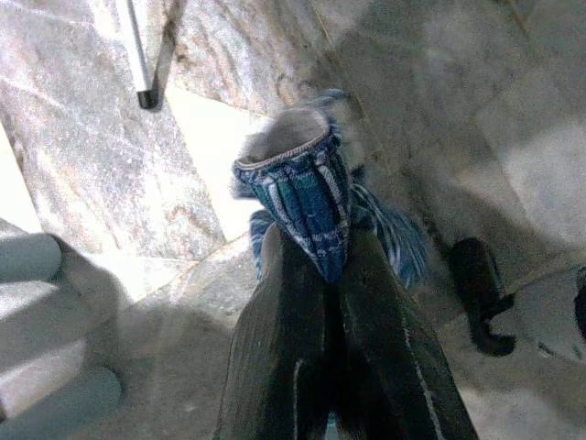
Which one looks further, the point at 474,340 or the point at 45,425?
the point at 474,340

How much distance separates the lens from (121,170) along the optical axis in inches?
26.26

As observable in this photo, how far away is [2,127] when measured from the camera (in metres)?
0.691

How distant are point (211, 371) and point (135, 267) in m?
0.228

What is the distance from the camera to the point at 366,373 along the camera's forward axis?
5.7 centimetres

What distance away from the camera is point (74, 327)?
668mm

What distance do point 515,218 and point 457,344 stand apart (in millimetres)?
234

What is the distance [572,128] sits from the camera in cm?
63.2

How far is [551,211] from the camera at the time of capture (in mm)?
630

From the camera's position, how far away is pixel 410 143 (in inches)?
25.17

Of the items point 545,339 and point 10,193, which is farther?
point 10,193

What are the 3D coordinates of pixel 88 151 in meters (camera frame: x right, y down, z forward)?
(-0.378, -0.123, 0.674)

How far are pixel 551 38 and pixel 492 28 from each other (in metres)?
0.102

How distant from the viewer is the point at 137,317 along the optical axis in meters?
0.659

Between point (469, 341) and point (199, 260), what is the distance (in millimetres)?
480

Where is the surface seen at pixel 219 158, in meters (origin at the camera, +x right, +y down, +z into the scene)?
(-0.135, -0.107, 0.649)

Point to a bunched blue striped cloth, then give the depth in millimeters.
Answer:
(298, 182), 69 millimeters

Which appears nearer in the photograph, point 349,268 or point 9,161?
point 349,268
